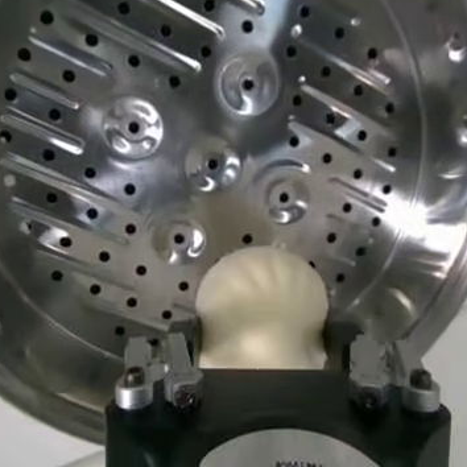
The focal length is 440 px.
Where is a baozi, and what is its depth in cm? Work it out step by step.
Pixel: (260, 309)
Edge pixels: (197, 307), (327, 307)
Apparent span = 327 - 197 = 130 px
Physical span ≈ 7.0 cm
Depth = focal length × physical span / apparent span = 440 × 7.0 / 130 = 23.7 cm
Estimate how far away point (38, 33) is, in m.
0.232
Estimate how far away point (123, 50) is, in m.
0.242
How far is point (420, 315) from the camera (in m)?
0.243
